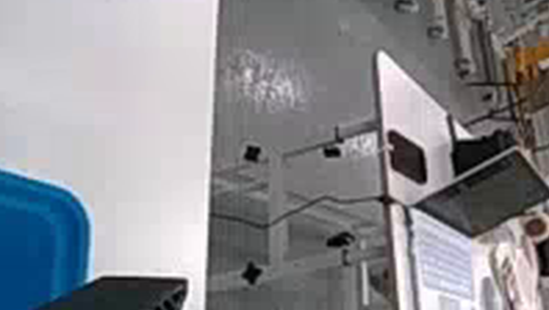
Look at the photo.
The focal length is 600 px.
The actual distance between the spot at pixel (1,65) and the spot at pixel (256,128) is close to 165 centimetres.
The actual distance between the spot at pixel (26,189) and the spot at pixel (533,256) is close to 184 centimetres.
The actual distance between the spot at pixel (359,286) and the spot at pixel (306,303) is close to 30 centimetres.
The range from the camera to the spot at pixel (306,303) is 209 centimetres.
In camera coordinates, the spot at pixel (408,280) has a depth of 105 centimetres.
